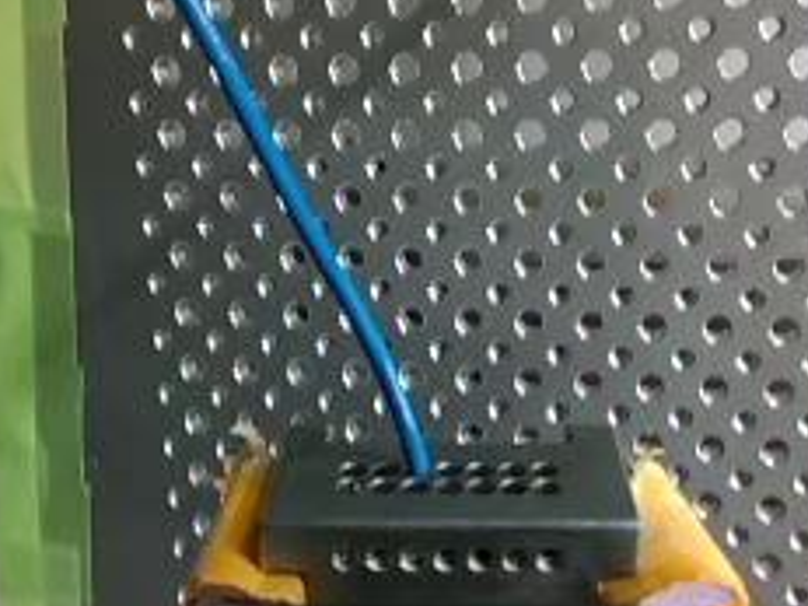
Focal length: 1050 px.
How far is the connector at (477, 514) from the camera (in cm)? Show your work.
Physical span: about 4.0 cm
Opposite edges: (264, 514), (634, 514)
Span in the image = 634 - 264 = 370 px
Distance = focal length * physical span / span in the image = 1050 * 4.0 / 370 = 11.4 cm
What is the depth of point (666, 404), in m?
0.347
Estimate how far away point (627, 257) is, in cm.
33.6
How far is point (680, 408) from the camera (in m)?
0.347
